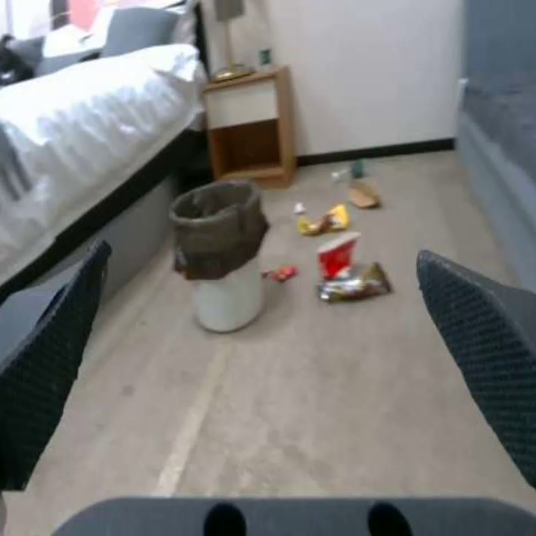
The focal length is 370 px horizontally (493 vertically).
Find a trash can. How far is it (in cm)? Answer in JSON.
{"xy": [219, 222], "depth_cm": 88.2}
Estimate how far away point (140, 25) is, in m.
1.806
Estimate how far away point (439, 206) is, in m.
1.377
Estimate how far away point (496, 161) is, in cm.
99.9
